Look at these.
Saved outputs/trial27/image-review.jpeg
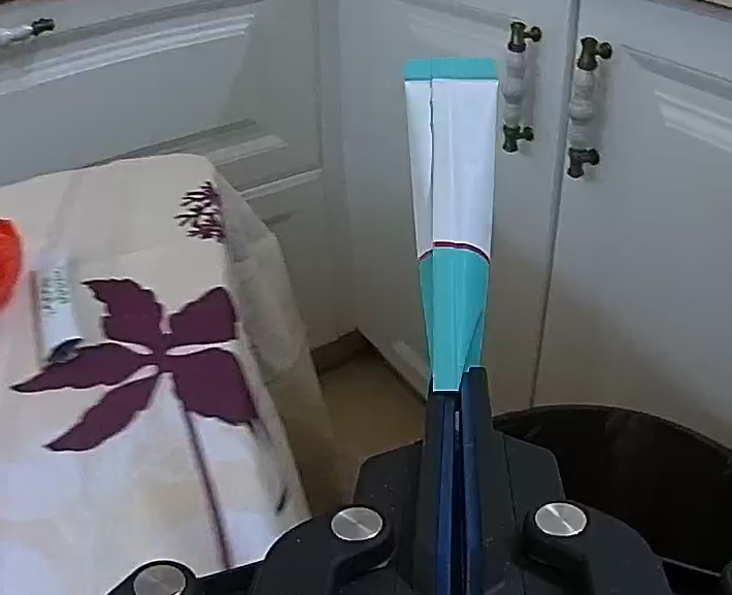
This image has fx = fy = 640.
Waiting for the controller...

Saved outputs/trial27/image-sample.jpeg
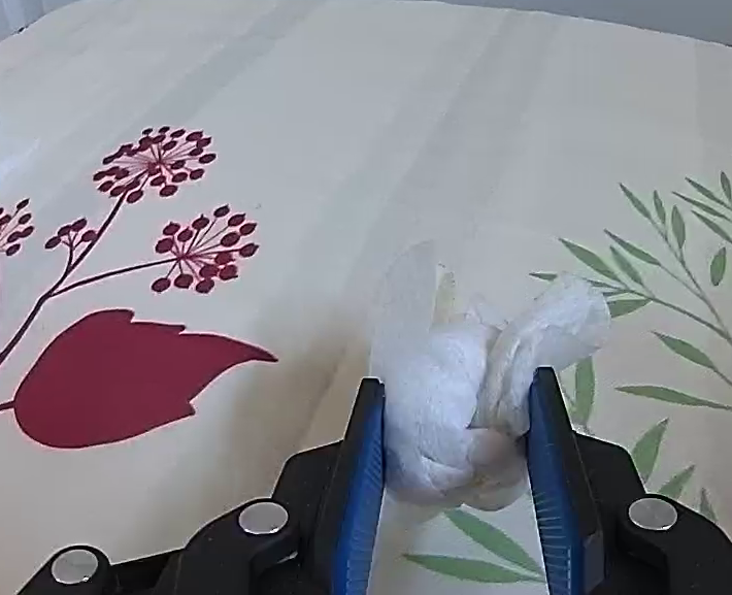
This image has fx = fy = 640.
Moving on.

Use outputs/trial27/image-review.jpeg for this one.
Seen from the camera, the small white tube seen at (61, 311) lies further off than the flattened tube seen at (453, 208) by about 14 cm.
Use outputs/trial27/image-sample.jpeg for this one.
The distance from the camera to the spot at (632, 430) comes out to 15 cm.
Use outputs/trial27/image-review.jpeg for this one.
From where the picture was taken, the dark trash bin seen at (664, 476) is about 44 cm away.
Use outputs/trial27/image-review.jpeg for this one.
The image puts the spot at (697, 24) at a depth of 36 cm.
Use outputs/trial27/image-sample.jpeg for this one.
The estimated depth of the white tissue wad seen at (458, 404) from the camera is 11 cm.
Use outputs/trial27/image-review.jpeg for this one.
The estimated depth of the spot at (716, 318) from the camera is 45 cm.
